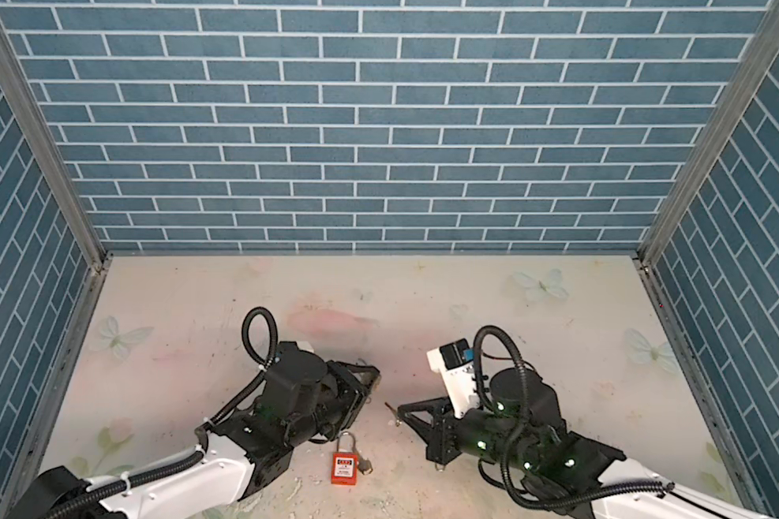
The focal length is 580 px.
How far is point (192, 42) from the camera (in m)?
0.920
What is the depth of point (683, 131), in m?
1.052
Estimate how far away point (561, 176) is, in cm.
112.8
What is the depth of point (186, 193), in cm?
114.7
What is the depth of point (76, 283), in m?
1.216
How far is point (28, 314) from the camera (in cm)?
102.2
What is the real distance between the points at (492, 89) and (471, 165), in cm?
15.4
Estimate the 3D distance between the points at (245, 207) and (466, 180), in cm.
44.7
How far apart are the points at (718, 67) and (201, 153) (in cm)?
90.0
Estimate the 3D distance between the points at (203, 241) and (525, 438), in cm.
85.4
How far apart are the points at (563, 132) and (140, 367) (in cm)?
88.1
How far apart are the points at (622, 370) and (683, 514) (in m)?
0.586
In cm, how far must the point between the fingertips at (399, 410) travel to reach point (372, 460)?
17.9
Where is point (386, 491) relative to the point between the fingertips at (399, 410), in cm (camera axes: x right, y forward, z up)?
-1.2, 10.8, -14.7
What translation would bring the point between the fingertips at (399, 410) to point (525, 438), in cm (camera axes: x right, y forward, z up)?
12.1, -17.3, 0.1
